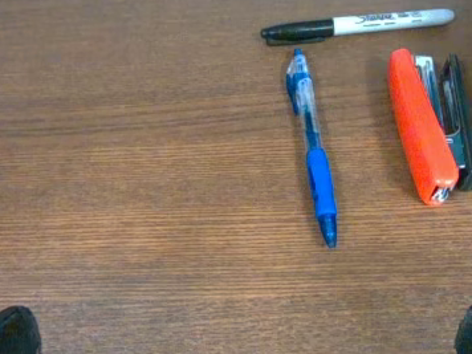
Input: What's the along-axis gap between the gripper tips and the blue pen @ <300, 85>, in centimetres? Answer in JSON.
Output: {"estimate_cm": 19.8}
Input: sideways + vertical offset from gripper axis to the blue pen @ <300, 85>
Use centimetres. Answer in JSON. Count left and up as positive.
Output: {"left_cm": -3.0, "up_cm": 0.3}
